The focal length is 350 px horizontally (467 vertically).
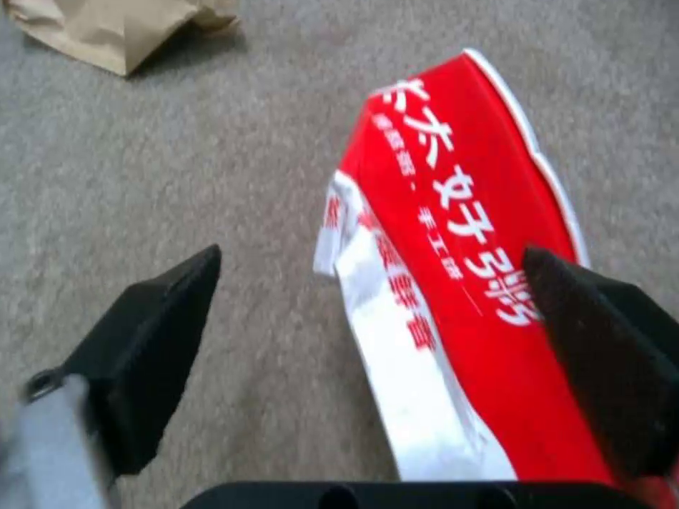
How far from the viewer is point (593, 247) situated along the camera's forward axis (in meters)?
0.17

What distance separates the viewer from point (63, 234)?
20.8cm

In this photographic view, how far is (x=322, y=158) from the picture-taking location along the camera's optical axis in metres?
0.21

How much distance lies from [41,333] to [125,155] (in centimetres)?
9.4

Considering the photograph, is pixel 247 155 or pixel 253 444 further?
pixel 247 155

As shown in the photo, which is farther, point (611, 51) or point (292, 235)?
point (611, 51)

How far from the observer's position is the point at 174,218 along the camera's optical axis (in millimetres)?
205

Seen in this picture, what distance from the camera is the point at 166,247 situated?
0.20 meters

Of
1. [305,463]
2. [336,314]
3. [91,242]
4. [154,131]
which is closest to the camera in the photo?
[305,463]

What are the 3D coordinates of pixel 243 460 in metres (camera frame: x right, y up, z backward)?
(-0.042, -0.067, -0.150)

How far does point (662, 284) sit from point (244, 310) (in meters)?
0.20

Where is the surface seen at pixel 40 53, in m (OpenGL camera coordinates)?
(-0.246, 0.124, -0.283)

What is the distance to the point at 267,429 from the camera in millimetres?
154

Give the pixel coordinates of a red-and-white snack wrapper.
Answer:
[454, 283]

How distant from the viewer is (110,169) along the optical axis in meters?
0.23

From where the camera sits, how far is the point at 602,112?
0.21m

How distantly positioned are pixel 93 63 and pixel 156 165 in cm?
11.2

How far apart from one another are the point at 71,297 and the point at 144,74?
139 mm
